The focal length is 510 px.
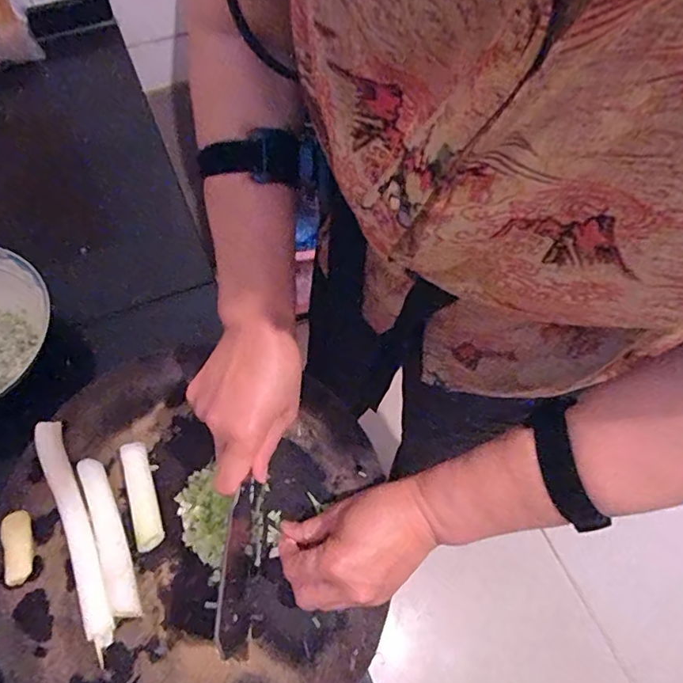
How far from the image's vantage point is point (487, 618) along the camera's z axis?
1273 millimetres

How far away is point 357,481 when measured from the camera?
0.468m

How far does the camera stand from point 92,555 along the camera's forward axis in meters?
0.407

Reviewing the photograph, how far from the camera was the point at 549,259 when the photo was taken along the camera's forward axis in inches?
9.55

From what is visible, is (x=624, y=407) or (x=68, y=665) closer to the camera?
(x=624, y=407)

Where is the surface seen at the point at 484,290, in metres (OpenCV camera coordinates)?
(0.072, -0.026, 0.276)

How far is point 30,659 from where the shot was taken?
0.374m

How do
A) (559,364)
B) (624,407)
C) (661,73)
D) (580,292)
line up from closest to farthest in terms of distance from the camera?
1. (661,73)
2. (580,292)
3. (624,407)
4. (559,364)

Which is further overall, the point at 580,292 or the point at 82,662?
the point at 82,662

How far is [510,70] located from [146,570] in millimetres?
433

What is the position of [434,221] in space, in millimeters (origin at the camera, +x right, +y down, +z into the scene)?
(42, -55, 246)

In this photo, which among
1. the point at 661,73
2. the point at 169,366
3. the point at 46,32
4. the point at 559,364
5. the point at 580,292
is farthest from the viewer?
the point at 46,32

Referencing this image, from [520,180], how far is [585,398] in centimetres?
17.4

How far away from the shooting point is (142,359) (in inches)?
19.91

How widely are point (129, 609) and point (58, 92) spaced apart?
846mm

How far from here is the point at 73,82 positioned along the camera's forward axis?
0.849 meters

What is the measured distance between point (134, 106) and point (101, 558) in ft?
2.742

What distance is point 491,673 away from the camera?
1.201 metres

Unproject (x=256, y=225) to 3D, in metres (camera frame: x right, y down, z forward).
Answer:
(-0.063, -0.083, 0.368)

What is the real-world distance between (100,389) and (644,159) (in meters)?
0.469

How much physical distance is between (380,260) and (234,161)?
0.138m

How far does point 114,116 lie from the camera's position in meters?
0.914
